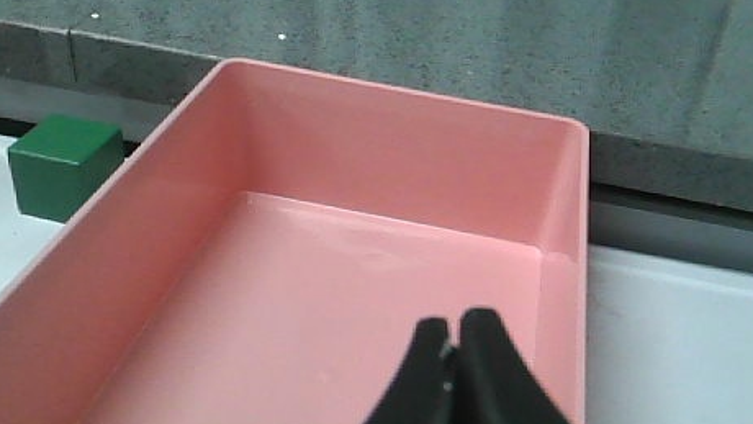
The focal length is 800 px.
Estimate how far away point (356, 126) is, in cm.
52.6
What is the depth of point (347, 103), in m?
0.517
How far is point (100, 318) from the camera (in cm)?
39.8
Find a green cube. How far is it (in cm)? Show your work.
Position in the image: (66, 157)
Opposite edges: (18, 203), (99, 122)
Apparent size = sqrt((99 - 18)^2 + (203 - 122)^2) = 115 px
Real size: about 7.1 cm
Distance = focal length * real size / apparent size = 800 * 7.1 / 115 = 49.4 cm
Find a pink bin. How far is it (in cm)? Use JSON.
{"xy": [167, 378], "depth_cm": 42.0}
